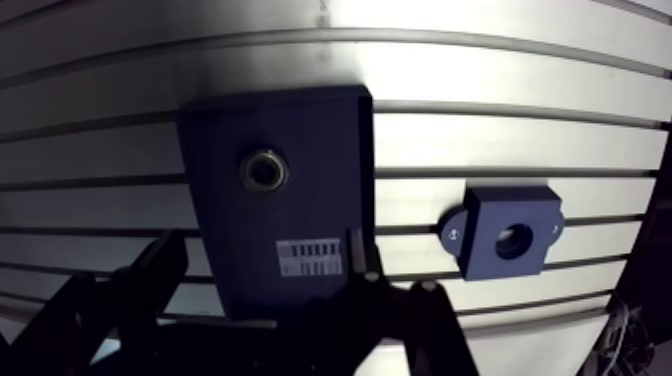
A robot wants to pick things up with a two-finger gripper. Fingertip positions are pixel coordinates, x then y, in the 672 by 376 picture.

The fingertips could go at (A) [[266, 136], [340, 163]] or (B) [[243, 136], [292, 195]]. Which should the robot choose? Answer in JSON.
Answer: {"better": "B", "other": "slips"}

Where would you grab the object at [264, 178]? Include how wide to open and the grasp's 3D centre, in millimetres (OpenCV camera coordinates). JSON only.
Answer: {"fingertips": [[231, 151], [302, 181]], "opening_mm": 54, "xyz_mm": [-45, -22, 266]}

